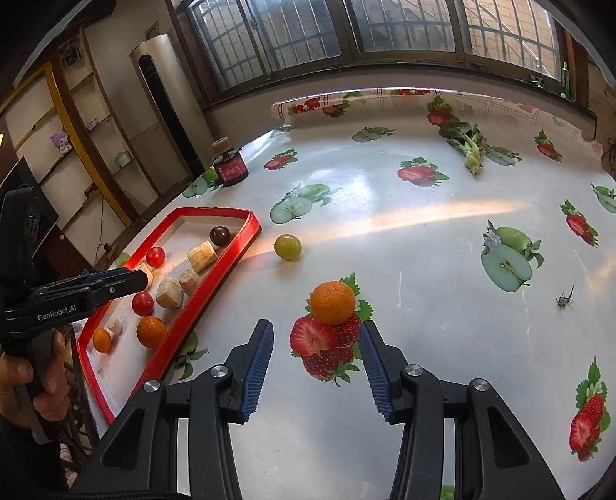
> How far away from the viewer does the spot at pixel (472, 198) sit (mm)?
About 240mm.
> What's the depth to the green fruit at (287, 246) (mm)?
About 236mm from the camera.
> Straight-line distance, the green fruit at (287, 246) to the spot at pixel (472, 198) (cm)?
approx 23.3cm
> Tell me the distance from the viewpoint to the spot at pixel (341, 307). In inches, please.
Depth: 6.6in.
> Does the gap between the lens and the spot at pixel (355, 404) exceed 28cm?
no
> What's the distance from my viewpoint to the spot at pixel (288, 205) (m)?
That's 0.317m.
